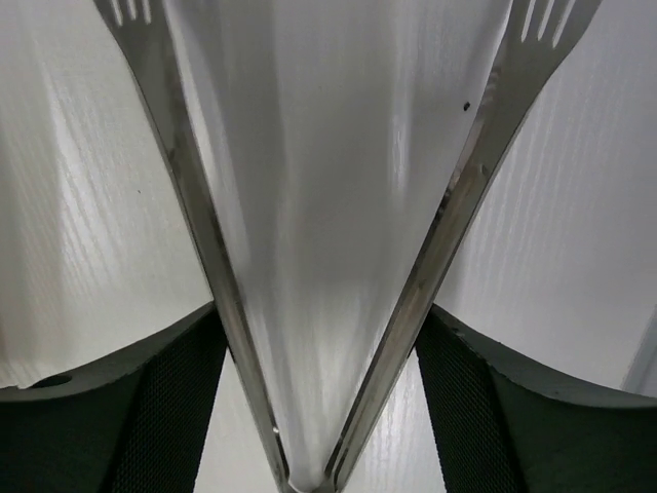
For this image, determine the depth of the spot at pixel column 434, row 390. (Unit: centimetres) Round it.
The depth is 12 cm.
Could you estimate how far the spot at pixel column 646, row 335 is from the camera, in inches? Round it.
Roughly 6 in from the viewpoint.
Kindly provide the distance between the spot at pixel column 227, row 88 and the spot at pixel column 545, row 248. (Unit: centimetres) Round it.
Around 11 cm.
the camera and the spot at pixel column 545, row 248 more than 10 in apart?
No.
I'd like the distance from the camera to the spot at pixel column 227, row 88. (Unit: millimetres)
Roughly 113 mm.
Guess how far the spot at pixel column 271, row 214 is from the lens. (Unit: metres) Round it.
Close to 0.13 m.
